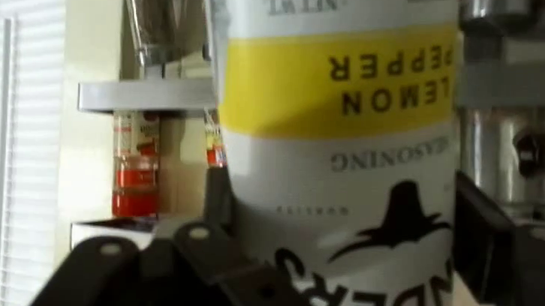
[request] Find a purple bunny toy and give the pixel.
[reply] No purple bunny toy in view.
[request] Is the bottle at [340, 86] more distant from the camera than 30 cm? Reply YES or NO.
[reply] NO.
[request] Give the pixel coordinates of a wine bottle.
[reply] Wine bottle not visible.
